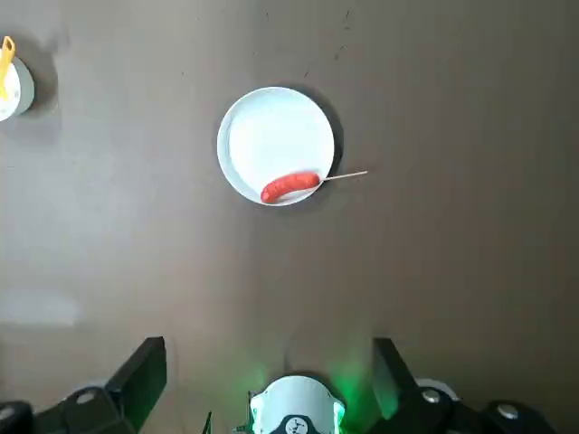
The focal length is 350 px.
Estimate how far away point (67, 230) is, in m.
0.623
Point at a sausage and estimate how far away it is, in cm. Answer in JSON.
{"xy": [289, 186], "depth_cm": 55.4}
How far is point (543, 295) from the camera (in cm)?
61.7
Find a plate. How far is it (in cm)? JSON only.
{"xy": [244, 127], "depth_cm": 55.5}
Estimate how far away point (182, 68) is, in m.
0.539
